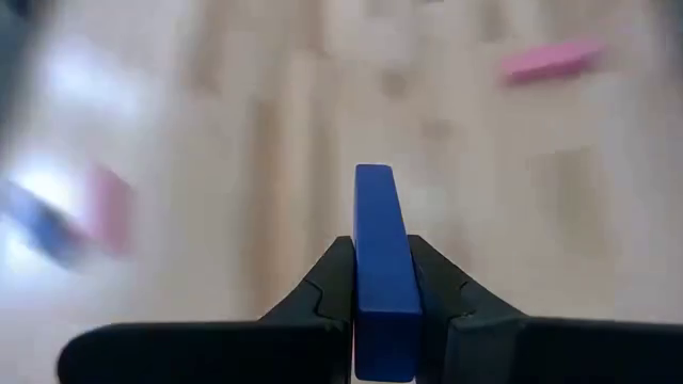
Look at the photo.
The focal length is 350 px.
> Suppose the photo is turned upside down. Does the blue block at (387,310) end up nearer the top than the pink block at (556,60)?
Yes.
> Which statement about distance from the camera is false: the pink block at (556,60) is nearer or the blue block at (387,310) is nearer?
The pink block is nearer.
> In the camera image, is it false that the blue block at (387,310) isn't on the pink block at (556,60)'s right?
No.
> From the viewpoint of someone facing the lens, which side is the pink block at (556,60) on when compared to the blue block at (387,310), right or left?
Left.
